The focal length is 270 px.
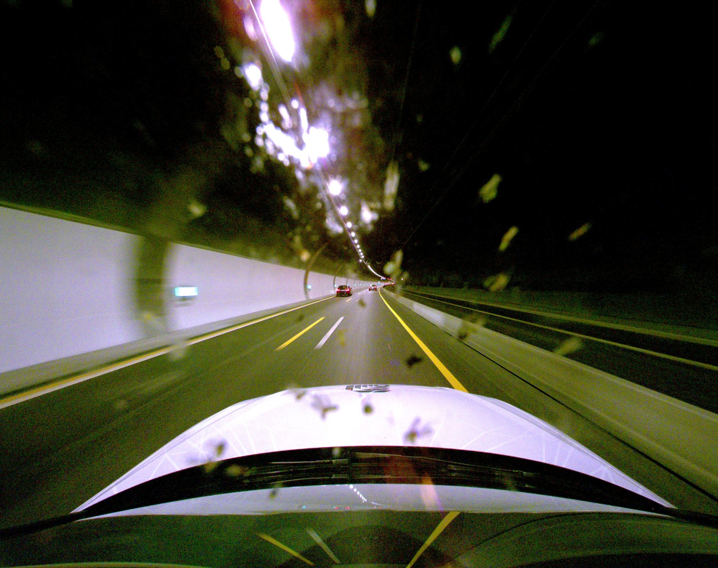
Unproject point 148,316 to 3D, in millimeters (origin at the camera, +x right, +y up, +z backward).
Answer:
(-6610, -1046, -8245)

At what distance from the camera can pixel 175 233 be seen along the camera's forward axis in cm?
912

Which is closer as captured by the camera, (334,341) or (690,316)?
(334,341)

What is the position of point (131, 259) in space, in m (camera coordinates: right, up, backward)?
(-6.71, 0.64, -7.74)

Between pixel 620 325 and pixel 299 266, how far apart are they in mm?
21979

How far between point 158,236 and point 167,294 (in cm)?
198

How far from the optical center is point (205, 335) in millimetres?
8248

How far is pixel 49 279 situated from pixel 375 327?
8192 millimetres

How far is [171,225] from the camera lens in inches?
347

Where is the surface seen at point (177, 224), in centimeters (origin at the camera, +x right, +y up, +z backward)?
(-627, 191, -903)

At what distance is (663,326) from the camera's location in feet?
27.1

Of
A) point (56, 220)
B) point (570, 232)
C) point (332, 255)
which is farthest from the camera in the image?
point (332, 255)

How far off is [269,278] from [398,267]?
209ft

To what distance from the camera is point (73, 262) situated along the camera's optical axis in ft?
20.5

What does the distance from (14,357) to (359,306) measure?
49.7ft

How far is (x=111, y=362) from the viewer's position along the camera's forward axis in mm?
5377

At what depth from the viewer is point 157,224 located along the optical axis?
27.1 ft

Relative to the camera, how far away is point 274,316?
13.4 m

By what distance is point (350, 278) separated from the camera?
73.5 m

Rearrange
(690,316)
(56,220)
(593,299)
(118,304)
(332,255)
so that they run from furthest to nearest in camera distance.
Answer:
(332,255) → (593,299) → (690,316) → (118,304) → (56,220)

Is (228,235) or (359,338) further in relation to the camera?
(228,235)

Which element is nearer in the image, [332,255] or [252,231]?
[252,231]

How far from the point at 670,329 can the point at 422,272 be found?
44.2 meters
